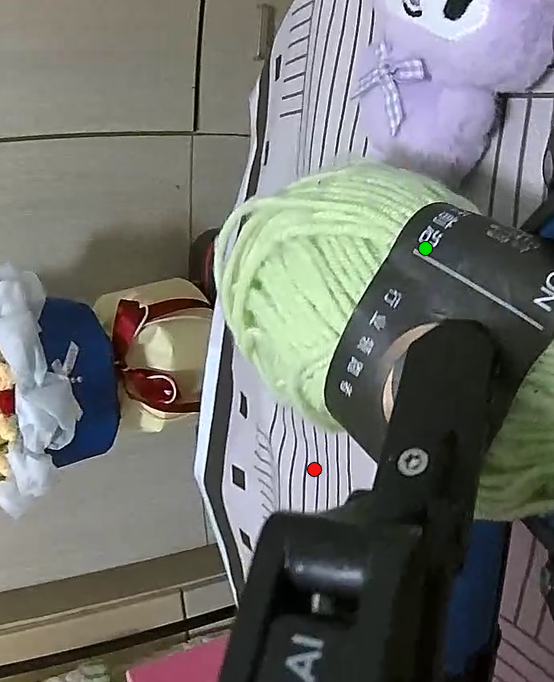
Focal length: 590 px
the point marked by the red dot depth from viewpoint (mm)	307
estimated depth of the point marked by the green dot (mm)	122
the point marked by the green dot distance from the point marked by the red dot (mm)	205
